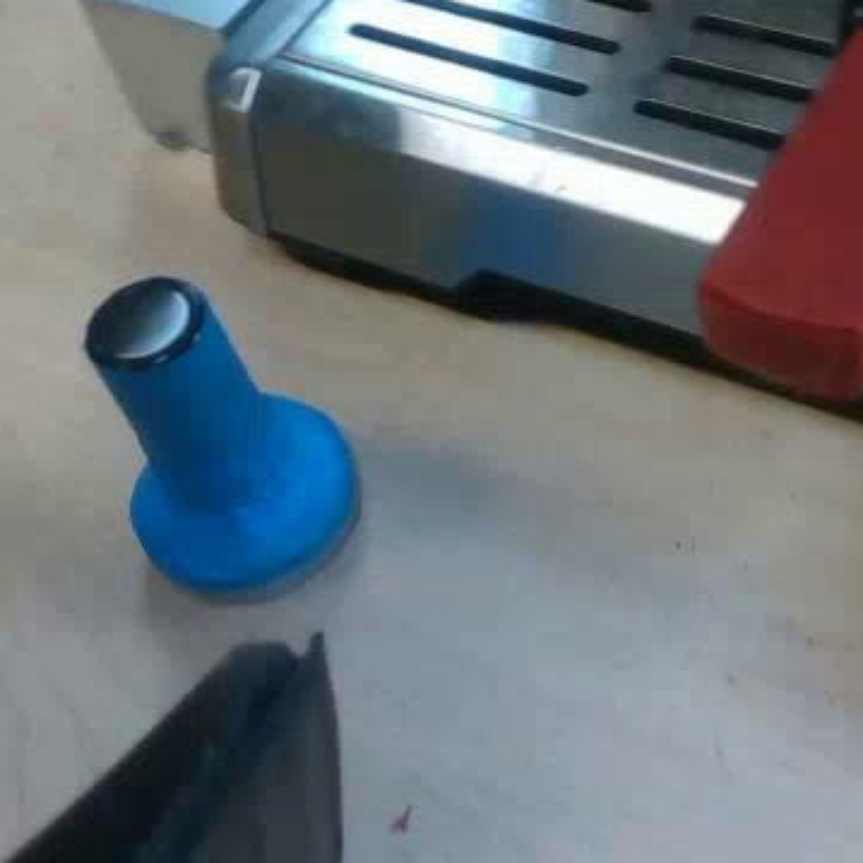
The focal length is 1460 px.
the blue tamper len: 0.072 m
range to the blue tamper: 0.319 m
